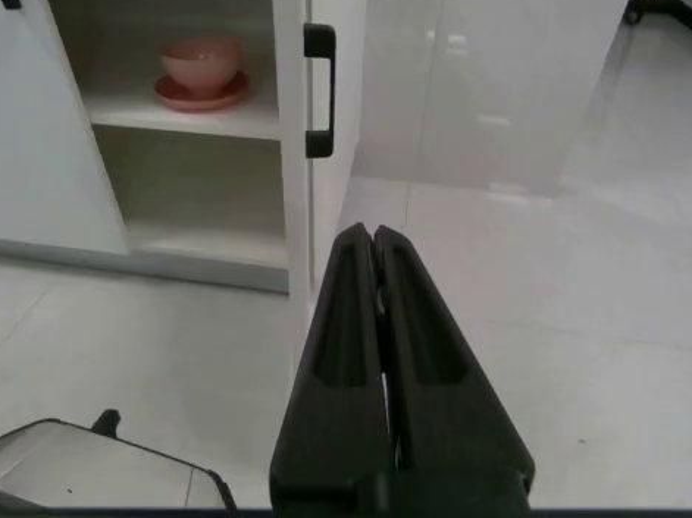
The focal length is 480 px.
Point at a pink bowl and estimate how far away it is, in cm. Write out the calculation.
Location: (203, 56)
Edges: (165, 66), (238, 66)
Apparent size = 238 - 165 = 73 px
Physical size ~ 12.3 cm
Depth = focal length * physical size / apparent size = 480 * 12.3 / 73 = 80.9 cm
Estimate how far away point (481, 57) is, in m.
1.172
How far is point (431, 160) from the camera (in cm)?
138.0
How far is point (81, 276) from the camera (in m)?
1.063
